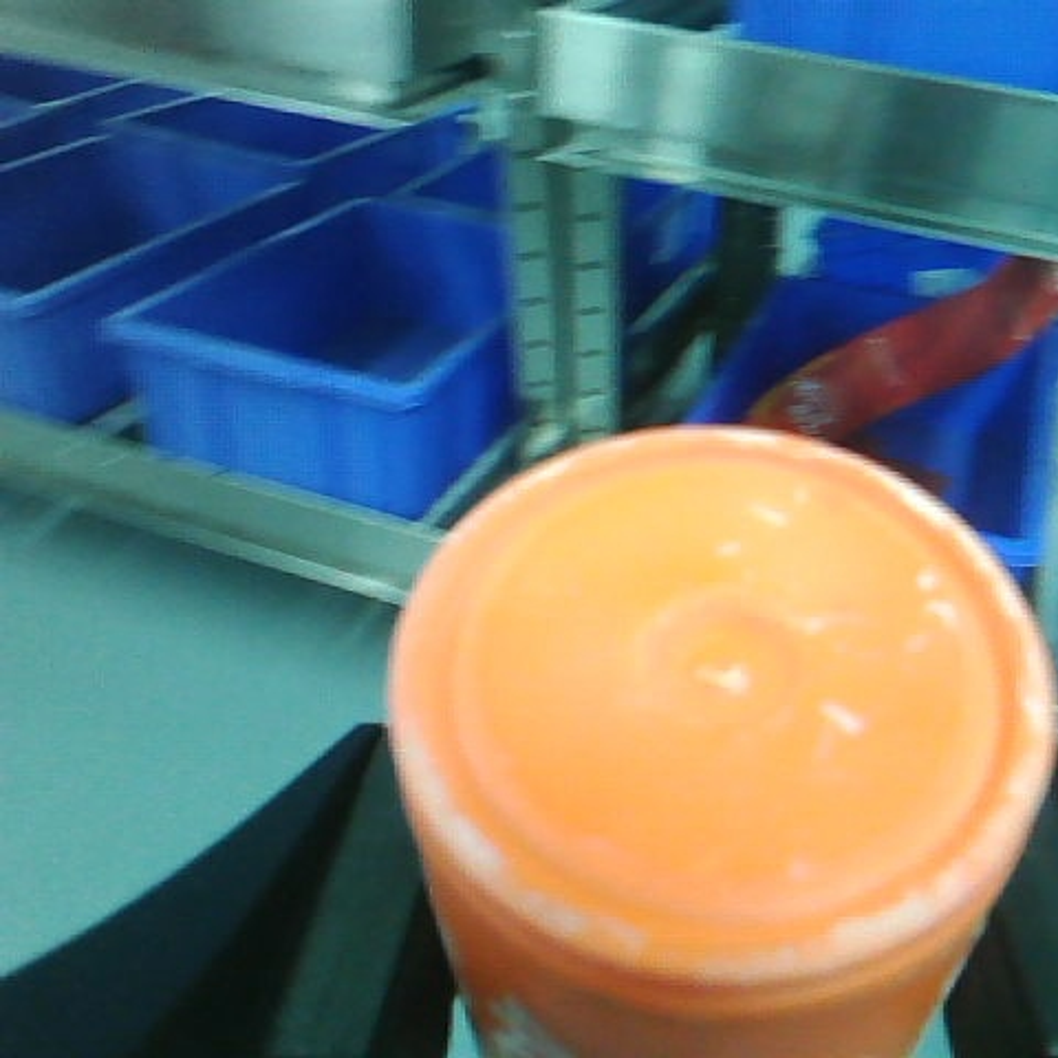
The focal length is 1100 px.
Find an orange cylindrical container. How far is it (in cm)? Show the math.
Position in the image: (726, 730)
Edges: (391, 741), (1054, 741)
Size in pixels = 1054 - 391 = 663 px
Real size ≈ 5.0 cm
Distance = focal length × real size / size in pixels = 1100 × 5.0 / 663 = 8.3 cm
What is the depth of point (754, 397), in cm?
126.3
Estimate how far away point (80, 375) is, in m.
1.289
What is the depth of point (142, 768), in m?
1.196
